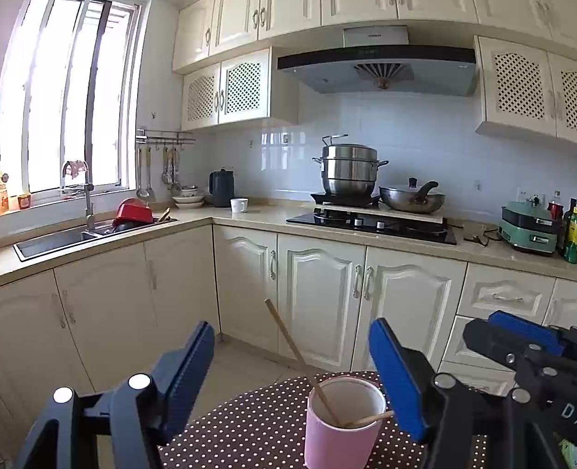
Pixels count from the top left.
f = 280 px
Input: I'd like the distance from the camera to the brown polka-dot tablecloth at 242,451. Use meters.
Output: About 0.277m.
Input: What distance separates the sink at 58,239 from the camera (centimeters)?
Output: About 97.9cm.
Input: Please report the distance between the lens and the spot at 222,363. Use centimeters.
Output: About 141.6cm.
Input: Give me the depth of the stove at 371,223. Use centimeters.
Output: About 120.5cm.
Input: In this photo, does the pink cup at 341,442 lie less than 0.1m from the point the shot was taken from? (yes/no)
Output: No.
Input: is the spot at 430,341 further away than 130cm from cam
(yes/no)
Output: No.
